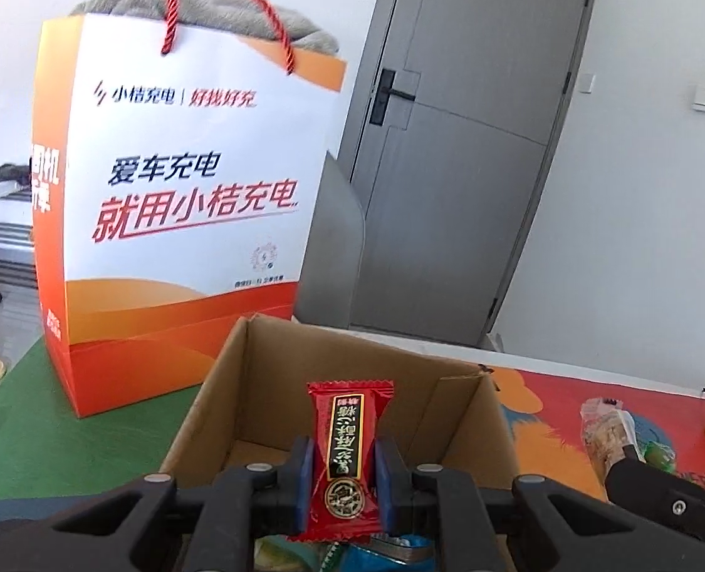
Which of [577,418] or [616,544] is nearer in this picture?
[616,544]

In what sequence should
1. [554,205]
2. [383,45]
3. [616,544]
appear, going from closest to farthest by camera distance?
[616,544] → [383,45] → [554,205]

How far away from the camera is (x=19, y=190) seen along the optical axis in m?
1.61

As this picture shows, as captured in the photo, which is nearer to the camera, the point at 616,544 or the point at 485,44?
the point at 616,544

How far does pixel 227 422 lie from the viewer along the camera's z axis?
0.870 ft

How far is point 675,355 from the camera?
3.293 ft

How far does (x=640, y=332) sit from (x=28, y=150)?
2424mm

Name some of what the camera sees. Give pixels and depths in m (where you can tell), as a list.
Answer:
- snacks (351,552): 0.226 m
- box (219,398)
- red candy (349,459): 0.132 m

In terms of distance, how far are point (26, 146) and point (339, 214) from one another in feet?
5.48

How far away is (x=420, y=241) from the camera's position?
1962 mm

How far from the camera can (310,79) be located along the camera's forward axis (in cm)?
31.2

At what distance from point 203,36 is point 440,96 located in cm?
166.2

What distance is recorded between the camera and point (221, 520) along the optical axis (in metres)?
0.07

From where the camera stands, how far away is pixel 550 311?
1.68 m

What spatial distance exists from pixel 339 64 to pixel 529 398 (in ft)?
1.22

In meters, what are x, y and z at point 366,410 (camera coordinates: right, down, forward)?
(0.005, 0.040, 0.145)

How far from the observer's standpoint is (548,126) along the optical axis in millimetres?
1793

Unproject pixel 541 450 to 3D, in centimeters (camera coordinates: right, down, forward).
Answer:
(17.4, 14.6, 38.1)
